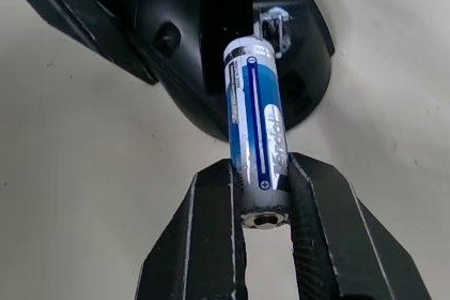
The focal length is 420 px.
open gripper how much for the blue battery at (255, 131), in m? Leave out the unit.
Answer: 0.013
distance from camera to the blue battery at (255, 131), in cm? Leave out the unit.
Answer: 9.7
